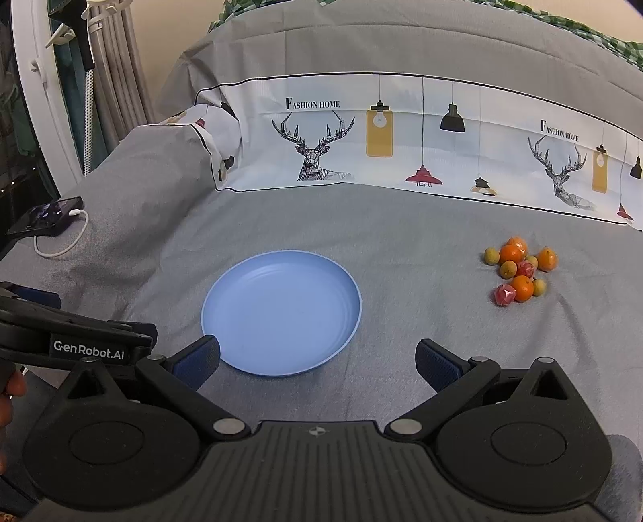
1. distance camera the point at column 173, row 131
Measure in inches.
19.8 in
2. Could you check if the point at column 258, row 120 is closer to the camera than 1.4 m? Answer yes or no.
Yes
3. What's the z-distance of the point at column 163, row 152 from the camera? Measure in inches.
18.4 in
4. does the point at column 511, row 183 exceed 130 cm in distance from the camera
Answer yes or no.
No
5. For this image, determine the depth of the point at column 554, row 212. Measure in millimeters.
508 mm
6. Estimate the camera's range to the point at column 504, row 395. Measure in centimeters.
7.6 cm
